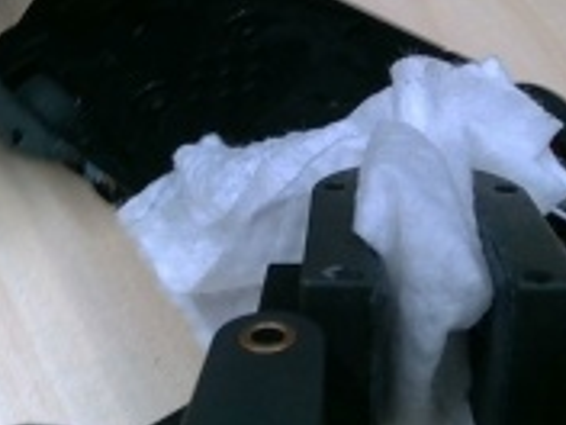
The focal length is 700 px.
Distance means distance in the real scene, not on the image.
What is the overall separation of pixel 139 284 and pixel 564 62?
0.131 meters

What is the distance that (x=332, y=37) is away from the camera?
17.2cm

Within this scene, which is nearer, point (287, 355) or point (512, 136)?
point (287, 355)

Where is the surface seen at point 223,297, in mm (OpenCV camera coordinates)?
(-8, 12, 100)

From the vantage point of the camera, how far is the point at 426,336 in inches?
3.07

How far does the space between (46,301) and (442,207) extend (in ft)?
0.348

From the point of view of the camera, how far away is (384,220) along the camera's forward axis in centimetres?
8.0

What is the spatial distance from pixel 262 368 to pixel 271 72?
0.379 ft

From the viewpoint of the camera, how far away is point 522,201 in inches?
3.35

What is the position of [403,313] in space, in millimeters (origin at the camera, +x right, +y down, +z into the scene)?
(14, 11, 79)

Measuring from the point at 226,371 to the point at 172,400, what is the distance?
88 mm

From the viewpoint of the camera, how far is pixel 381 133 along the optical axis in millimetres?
91

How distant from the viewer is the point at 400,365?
0.265 feet

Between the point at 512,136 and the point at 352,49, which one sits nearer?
the point at 512,136

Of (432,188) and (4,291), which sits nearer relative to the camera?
(432,188)

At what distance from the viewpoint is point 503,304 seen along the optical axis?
0.236ft

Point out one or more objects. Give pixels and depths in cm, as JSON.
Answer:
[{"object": "white wipe", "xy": [371, 188], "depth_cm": 8.3}]

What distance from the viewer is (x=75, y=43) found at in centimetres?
17.2
